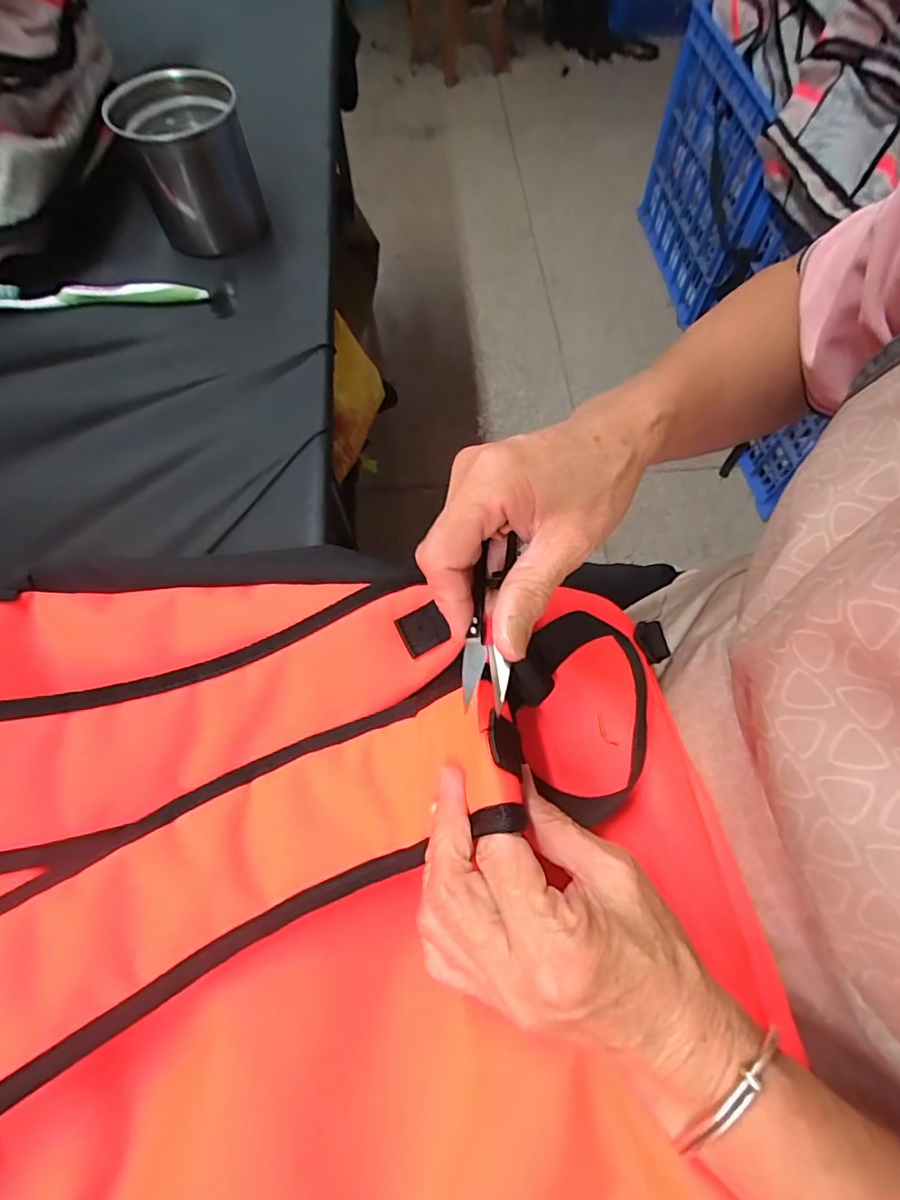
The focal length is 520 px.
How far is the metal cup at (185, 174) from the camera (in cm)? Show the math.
Edges: (152, 70), (242, 251)
True size ~ 18.3 cm
Apparent size = sqrt((242 - 152)**2 + (251 - 70)**2) = 202 px
Distance = focal length * true size / apparent size = 520 * 18.3 / 202 = 47.1 cm
